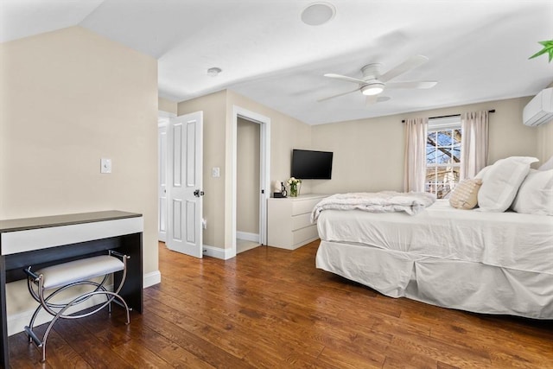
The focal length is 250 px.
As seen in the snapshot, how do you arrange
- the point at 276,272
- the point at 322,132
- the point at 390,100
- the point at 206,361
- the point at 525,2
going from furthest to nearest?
the point at 322,132 → the point at 390,100 → the point at 276,272 → the point at 525,2 → the point at 206,361

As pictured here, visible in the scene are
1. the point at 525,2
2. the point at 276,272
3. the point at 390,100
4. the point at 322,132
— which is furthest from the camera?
the point at 322,132

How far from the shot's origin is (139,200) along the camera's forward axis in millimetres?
2447

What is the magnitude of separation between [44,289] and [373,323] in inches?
86.3

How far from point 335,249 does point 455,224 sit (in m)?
1.10

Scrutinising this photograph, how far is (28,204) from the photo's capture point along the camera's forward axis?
5.79ft

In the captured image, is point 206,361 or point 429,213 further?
point 429,213

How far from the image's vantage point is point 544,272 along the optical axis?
179 centimetres

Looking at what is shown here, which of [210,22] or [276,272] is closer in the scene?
[210,22]

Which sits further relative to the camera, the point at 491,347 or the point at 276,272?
the point at 276,272

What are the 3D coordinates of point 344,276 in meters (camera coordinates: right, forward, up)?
(0.71, 2.58, -0.97)

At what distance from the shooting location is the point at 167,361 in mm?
1448

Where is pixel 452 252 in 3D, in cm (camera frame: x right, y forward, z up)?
(150, 209, -58)

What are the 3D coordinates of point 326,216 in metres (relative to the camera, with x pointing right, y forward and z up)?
(0.54, 2.68, -0.35)

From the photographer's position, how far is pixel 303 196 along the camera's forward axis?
471cm

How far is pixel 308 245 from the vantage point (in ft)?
13.7

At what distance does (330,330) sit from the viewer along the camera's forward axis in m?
1.77

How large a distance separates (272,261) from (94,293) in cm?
207

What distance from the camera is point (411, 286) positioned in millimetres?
2309

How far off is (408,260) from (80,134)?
3.05m

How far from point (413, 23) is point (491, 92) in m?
2.51

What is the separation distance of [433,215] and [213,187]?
2702 millimetres

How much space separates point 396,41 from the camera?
220 centimetres
